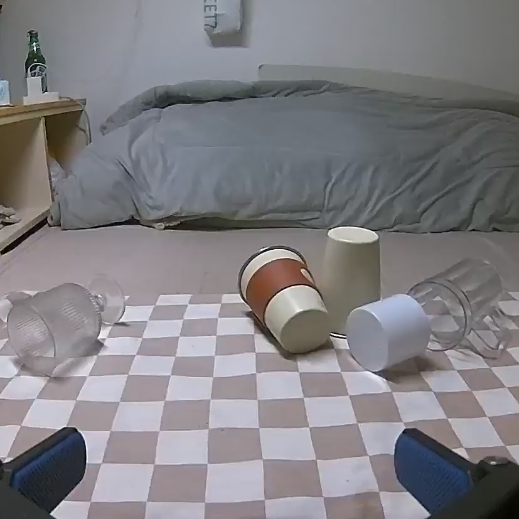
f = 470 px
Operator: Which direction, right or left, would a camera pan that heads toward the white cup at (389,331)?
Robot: right
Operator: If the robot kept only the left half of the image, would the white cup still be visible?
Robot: no
